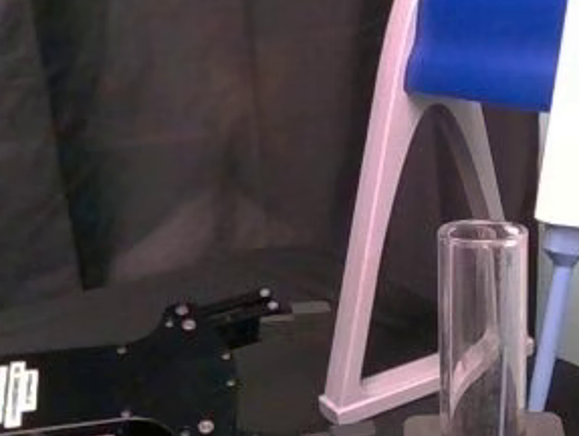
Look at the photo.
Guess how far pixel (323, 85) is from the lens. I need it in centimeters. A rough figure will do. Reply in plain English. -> The range from the camera to pixel (323, 85) is 82 cm.
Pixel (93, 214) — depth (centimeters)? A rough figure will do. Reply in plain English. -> The camera is separated from pixel (93, 214) by 78 cm.
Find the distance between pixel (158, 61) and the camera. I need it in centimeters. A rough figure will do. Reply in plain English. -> The range from the camera to pixel (158, 61) is 76 cm.
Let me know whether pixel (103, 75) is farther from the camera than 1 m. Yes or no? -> No.
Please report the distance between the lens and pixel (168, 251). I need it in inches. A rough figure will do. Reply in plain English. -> The estimated depth of pixel (168, 251) from the camera is 33 in.
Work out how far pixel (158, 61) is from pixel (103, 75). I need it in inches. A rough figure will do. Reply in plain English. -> distance from pixel (158, 61) to pixel (103, 75) is roughly 2 in
